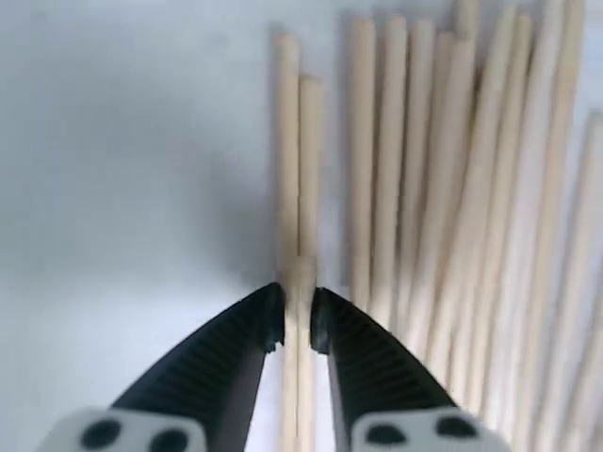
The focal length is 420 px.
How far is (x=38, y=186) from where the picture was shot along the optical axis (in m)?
0.12

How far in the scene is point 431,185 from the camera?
123 mm

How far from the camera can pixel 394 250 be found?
0.13m

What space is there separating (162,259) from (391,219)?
2.68 inches

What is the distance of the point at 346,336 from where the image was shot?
0.10 metres

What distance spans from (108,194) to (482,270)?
0.367ft

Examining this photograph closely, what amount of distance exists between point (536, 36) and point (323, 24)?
58 millimetres

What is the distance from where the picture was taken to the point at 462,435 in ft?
0.24

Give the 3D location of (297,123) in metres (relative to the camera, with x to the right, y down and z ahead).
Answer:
(-0.004, -0.028, 0.117)

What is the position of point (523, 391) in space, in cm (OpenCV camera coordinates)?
(7.2, 5.6, 14.5)

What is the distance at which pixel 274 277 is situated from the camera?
13.0cm

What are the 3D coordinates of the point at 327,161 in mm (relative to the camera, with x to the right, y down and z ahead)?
(5, -18, 121)

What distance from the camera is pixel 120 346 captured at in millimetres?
131

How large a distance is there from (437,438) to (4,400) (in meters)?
0.13

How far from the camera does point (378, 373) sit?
92mm

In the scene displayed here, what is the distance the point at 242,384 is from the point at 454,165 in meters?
0.08

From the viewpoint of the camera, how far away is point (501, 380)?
0.14 m

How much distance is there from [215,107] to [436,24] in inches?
2.47
